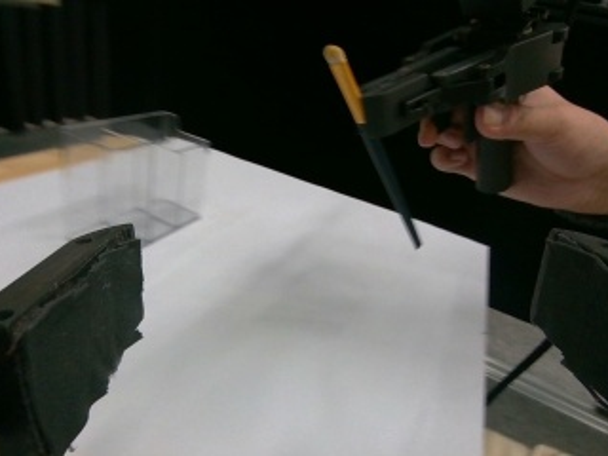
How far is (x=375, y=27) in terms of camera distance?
0.913 meters

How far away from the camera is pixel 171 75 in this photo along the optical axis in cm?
119.8

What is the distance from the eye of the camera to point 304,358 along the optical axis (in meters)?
0.304

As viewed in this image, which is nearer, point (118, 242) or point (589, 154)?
point (118, 242)

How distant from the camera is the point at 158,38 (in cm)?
117.4

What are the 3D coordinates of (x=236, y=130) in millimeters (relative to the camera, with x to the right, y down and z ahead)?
(-188, -273, 1149)

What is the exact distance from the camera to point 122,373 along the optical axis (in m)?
0.257

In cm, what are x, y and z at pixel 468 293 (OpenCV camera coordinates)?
(17.5, 7.0, 44.2)

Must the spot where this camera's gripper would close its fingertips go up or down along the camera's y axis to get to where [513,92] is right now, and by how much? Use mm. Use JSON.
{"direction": "up", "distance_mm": 84}

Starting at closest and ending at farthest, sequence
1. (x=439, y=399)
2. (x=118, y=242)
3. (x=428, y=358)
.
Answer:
1. (x=118, y=242)
2. (x=439, y=399)
3. (x=428, y=358)

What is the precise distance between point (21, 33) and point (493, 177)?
2.448m

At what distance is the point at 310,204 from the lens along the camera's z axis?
557 millimetres

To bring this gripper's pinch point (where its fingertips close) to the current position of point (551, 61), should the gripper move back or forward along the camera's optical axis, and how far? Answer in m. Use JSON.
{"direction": "forward", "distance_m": 0.124}

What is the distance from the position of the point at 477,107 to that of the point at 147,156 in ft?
0.835

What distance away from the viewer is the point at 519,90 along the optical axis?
233mm

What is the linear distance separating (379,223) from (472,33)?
32.5cm

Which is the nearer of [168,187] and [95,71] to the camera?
[168,187]

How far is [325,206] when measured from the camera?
56.4 cm

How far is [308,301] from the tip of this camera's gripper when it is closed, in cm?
25.8

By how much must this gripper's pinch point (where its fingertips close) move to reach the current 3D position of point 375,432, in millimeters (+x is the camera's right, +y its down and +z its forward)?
(37, 122, 147)

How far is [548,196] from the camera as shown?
0.999ft

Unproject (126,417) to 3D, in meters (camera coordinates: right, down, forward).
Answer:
(-0.101, 0.108, 0.232)

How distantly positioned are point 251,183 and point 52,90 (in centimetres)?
221.5

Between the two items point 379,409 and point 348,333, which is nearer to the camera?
point 379,409

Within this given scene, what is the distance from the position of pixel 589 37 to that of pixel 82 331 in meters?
1.131

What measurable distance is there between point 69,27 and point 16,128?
23.92 inches

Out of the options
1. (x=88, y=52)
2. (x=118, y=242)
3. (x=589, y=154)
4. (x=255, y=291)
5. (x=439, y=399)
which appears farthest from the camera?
(x=88, y=52)
